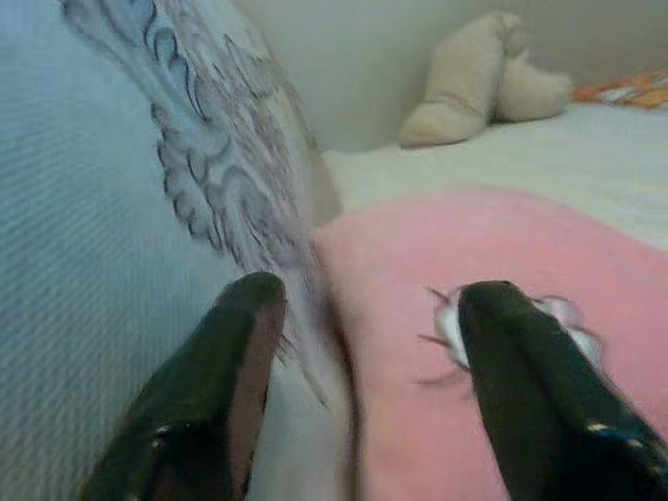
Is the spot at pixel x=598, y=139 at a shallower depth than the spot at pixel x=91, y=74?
No.
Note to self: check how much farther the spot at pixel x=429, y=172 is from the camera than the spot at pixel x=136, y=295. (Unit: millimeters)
794 mm.
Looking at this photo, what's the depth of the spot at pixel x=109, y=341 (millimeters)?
69 mm.
